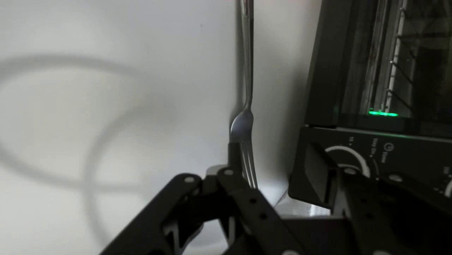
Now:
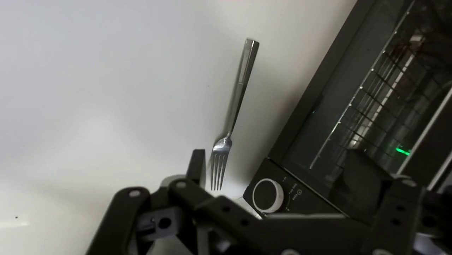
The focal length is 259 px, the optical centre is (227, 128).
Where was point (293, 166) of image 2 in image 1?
[356, 119]
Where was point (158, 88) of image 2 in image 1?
[121, 28]
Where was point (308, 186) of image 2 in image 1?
[396, 134]
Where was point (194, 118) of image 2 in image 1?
[194, 84]
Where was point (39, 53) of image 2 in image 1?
out of view
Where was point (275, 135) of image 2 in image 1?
[296, 97]
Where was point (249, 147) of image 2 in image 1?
[272, 121]
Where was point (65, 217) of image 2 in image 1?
out of view
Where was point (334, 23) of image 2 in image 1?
out of view
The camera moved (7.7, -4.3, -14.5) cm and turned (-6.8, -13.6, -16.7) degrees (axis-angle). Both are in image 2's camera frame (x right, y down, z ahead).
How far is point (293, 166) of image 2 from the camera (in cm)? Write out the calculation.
In image 1: (356, 119)
Lens distortion: small
Without the rotation = (356, 119) rotated by (6.8, 13.6, 16.7) degrees = (446, 138)
Disparity in x = 446 − 293 = 153 px
Pixels from centre = 446 − 227 = 219 px
Depth = (focal length × move right − pixels from centre × move ahead) ÷ disparity = (259 × 7.7 − 219 × (-14.5)) ÷ 153 = (1994.3 − (-3175.5)) ÷ 153 = 5169.8 ÷ 153 = 33.8 cm
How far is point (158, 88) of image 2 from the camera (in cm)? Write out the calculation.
In image 1: (121, 28)
Lens distortion: small
Without the rotation = (121, 28) rotated by (6.8, 13.6, 16.7) degrees = (220, -21)
Disparity in y = -21 − 88 = -109 px
Pixels from centre = -21 − 128 = -149 px
Depth = (focal length × move down − pixels from centre × move ahead) ÷ disparity = (259 × (-4.3) − (-149) × (-14.5)) ÷ (-109) = (-1113.7 − 2160.5) ÷ (-109) = -3274.2 ÷ (-109) = 30.0 cm
